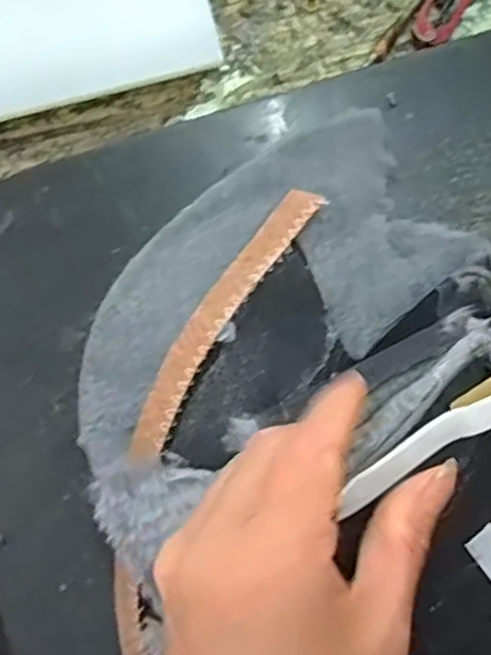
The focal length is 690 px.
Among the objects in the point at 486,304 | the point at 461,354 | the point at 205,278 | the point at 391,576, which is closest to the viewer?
the point at 391,576

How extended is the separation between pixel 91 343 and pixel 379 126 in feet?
0.56

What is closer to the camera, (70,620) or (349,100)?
(70,620)

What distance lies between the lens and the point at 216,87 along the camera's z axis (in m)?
0.38

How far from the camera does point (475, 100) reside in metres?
0.34

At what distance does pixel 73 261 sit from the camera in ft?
1.09

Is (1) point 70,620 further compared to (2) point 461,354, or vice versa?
(1) point 70,620

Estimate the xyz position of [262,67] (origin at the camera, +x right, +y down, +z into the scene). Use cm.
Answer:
(1.1, -14.4, 38.0)

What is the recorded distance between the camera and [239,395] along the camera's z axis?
300 millimetres

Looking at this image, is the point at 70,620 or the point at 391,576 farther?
the point at 70,620

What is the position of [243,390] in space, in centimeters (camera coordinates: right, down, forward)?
(0.0, 2.7, 30.1)

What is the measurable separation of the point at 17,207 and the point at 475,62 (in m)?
0.24

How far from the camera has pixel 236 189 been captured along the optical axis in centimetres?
32.5

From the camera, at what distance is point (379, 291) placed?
0.32 meters

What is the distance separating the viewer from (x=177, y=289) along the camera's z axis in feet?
1.05

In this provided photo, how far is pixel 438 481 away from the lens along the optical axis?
20.7 cm

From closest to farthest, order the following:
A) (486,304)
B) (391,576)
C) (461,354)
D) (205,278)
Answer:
(391,576) → (461,354) → (486,304) → (205,278)

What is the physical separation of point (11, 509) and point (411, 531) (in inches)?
7.20

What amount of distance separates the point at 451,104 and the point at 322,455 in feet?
0.72

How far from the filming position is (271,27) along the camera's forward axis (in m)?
0.38

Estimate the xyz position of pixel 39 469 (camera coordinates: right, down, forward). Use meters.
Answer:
(-0.088, 0.062, 0.310)

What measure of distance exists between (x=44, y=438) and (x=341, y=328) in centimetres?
14.1

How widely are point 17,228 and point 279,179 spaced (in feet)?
0.41
